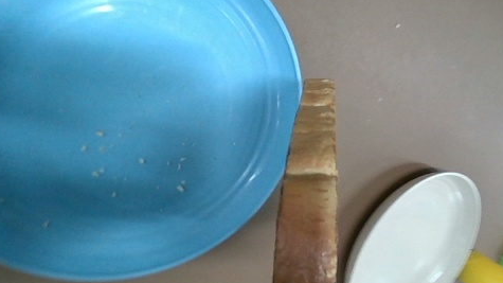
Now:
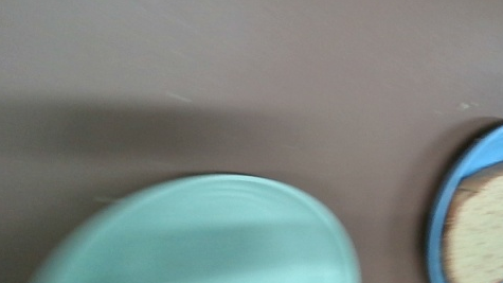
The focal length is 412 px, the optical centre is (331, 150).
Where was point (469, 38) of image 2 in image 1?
out of view
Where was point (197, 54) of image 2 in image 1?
out of view
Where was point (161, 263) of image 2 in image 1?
out of view
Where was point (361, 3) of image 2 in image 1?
out of view
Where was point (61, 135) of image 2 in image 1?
out of view
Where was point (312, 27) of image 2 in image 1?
out of view
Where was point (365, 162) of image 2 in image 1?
out of view
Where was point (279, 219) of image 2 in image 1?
out of view
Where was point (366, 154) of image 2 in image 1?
out of view
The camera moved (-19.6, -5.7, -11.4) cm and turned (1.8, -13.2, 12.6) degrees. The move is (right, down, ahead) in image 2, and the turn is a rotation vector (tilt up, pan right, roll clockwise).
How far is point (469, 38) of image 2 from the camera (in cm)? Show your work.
Same point in image 1: out of view, so can't triangulate
Depth by eye: about 32.5 cm
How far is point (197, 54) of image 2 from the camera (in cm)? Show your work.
Same point in image 1: out of view, so can't triangulate
Depth by eye: about 23.2 cm
